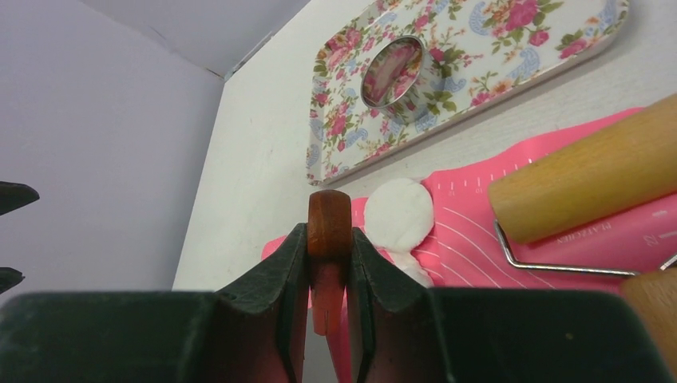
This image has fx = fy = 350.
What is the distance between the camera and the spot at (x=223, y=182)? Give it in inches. approx. 24.5 inches
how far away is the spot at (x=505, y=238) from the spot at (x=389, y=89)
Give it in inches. approx. 7.9 inches
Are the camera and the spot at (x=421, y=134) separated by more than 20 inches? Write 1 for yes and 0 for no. 0
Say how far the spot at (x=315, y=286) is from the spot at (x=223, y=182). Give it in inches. approx. 21.2 inches
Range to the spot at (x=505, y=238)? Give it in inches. approx. 7.9 inches
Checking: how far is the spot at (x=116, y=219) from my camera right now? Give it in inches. approx. 25.5 inches
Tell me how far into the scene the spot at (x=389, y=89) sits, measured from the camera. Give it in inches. approx. 13.6 inches
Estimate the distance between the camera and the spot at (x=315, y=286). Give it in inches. approx. 4.9 inches
